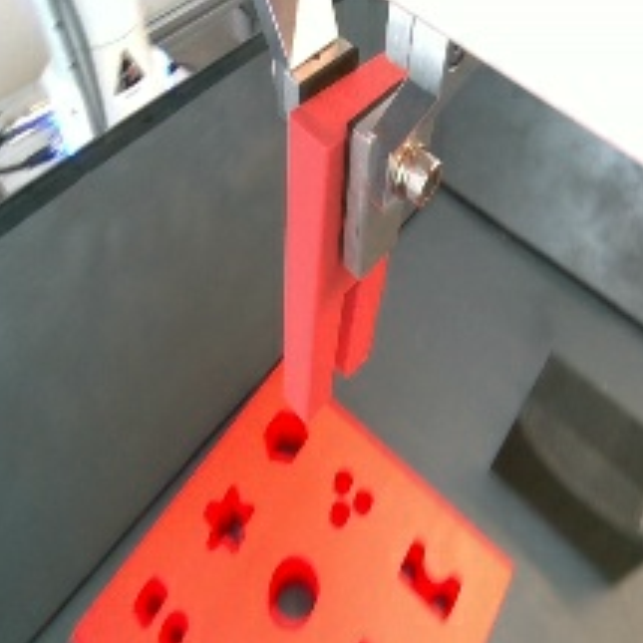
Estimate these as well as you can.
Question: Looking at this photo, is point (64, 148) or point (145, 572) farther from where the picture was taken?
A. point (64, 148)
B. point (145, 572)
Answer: A

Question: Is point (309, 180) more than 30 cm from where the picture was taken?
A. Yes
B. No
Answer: B

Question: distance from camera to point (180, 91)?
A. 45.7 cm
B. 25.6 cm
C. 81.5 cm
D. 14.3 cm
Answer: A

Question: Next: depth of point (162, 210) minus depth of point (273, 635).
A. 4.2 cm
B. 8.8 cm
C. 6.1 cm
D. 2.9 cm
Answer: B

